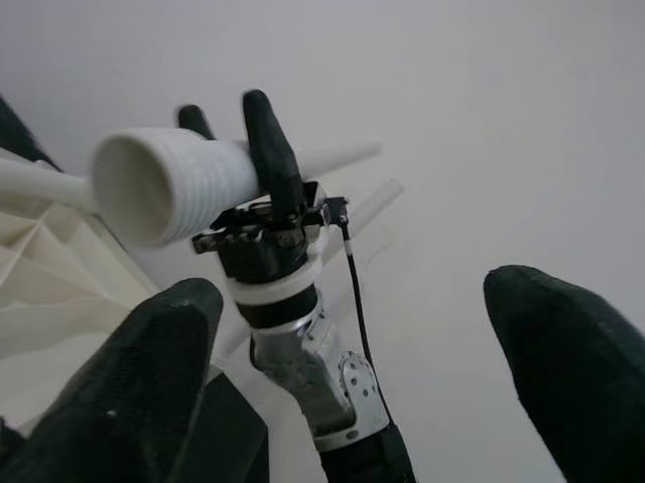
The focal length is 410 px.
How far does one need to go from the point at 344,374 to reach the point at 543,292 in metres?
0.221

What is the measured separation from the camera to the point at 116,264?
21.00 inches

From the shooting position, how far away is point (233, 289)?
24.3 centimetres

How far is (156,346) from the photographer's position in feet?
0.247

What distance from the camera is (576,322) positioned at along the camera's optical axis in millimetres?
74

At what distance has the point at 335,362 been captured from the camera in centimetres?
28.1

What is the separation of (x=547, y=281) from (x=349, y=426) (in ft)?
0.812

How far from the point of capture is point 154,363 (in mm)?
73

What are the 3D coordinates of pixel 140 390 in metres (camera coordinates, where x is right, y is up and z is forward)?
(-0.031, -0.025, 0.068)

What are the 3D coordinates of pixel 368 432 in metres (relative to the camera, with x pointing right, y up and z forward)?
(0.032, -0.145, 0.307)

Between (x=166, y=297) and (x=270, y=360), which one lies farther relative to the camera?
(x=270, y=360)

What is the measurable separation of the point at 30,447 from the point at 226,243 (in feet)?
0.558

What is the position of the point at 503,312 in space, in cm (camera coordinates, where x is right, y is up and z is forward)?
(4.1, -1.7, 9.4)

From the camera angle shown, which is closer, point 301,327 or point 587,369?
point 587,369

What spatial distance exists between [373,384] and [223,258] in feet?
0.503

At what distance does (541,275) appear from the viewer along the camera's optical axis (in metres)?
0.091

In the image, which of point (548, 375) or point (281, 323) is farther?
point (281, 323)

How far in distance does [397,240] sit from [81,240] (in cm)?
46.7

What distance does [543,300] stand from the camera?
0.270 feet

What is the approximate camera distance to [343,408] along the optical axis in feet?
0.933

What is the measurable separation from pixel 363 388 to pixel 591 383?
0.246 metres
